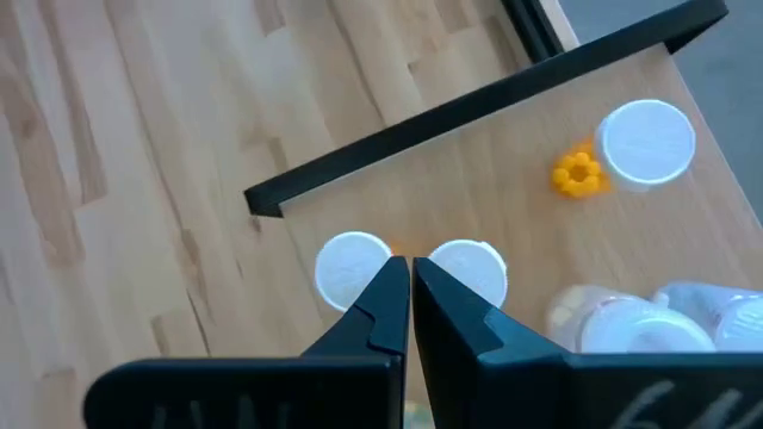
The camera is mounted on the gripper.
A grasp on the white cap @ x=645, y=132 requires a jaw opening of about twenty-eight millimetres.
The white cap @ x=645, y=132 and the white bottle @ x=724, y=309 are seventy millimetres apart.
